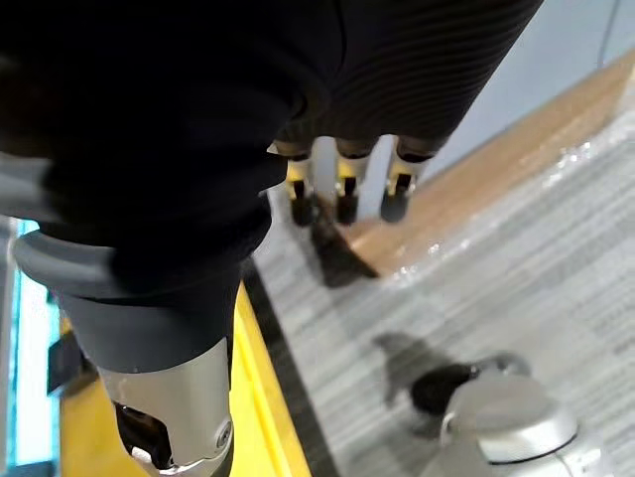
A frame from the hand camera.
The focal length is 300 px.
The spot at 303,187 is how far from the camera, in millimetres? 134 mm
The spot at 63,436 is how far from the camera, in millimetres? 583 mm
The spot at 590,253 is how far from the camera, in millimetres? 493 mm
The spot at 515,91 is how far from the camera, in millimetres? 349 mm
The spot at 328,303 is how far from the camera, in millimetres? 662 mm
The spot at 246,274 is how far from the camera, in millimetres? 783 mm
